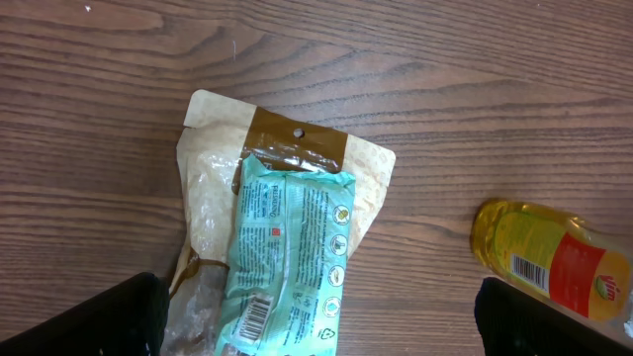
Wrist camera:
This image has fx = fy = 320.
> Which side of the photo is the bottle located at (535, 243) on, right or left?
Right
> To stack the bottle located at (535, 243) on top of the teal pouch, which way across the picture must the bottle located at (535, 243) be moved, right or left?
Left
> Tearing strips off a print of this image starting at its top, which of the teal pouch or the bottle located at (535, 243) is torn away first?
The bottle
